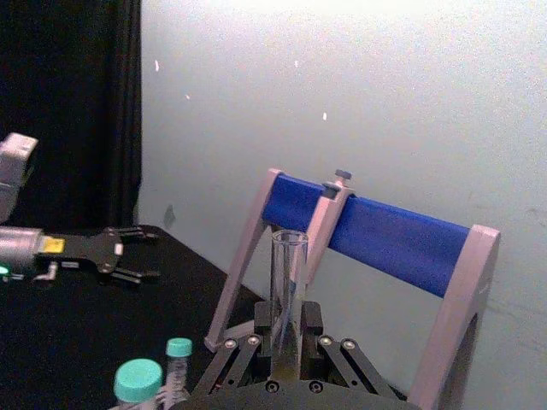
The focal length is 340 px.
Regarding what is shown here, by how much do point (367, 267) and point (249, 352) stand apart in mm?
401

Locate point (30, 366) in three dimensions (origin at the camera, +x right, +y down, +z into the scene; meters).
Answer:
(-0.293, 0.197, 0.406)

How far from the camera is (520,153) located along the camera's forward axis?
35.8cm

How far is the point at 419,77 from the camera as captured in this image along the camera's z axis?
1.405 feet

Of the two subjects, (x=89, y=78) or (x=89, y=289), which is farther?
(x=89, y=78)

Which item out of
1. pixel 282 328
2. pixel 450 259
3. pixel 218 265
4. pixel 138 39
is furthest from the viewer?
pixel 138 39

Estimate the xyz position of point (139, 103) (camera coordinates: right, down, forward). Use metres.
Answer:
(-0.399, -0.308, 1.016)

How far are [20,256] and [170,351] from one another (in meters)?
0.241

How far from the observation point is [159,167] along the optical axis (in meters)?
0.966

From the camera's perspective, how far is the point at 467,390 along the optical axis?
40.4cm

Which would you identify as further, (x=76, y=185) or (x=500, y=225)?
(x=76, y=185)

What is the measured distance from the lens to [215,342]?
487 millimetres

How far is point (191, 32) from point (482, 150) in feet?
2.296

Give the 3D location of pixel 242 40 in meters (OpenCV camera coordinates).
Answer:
(-0.058, -0.330, 0.671)

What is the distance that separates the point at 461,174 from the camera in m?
0.401

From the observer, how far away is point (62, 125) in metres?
0.931

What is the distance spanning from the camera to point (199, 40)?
2.554 ft

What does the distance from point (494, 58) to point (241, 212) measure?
1.618 ft

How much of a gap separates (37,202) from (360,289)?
0.907m

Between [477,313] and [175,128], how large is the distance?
2.576 ft

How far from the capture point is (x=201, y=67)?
2.569 ft

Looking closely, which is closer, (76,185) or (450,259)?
(450,259)

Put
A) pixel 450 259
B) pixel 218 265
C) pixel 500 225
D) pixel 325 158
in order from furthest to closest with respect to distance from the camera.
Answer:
pixel 218 265 > pixel 325 158 > pixel 500 225 > pixel 450 259
